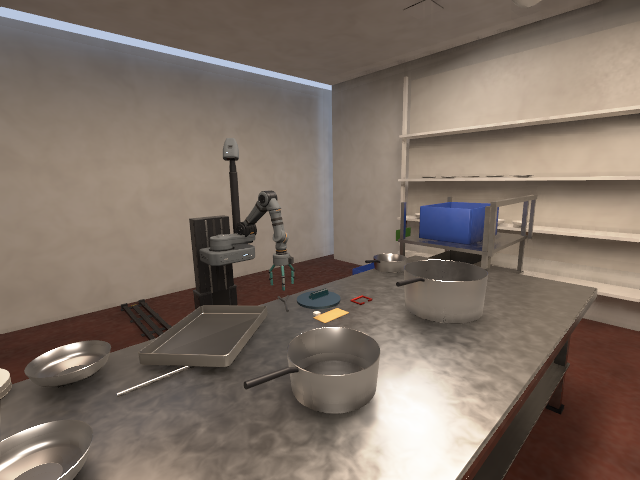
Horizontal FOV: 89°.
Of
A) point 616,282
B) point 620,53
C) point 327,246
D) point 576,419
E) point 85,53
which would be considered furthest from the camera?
point 327,246

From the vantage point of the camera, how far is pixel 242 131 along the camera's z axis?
507.8 centimetres

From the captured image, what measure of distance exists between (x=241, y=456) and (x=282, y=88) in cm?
557.9

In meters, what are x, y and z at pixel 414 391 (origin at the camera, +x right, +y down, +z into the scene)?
(0.321, 0.515, 1.106)

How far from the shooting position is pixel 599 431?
6.611ft

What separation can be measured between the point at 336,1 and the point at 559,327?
317.4 centimetres

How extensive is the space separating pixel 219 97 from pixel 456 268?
429.0 centimetres

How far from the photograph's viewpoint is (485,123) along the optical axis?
13.089 ft

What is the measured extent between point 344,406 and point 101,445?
69.3cm

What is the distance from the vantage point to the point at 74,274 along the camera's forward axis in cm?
386.1

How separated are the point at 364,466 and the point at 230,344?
776 mm

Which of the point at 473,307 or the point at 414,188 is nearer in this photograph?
the point at 473,307

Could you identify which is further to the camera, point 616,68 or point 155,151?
point 155,151

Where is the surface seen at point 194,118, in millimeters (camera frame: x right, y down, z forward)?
(-1759, -1703, 4565)

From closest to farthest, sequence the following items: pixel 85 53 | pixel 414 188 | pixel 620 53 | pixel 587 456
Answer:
pixel 587 456 < pixel 620 53 < pixel 85 53 < pixel 414 188

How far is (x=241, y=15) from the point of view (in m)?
3.246

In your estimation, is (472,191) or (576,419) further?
(472,191)

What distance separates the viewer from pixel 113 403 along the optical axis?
1078 millimetres

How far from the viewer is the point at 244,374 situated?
1222 mm

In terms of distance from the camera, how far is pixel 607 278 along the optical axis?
11.086 ft

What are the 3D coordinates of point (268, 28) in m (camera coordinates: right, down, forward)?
(-0.560, -2.300, 3.540)

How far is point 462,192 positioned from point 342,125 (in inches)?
97.98

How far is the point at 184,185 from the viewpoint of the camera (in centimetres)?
458.8
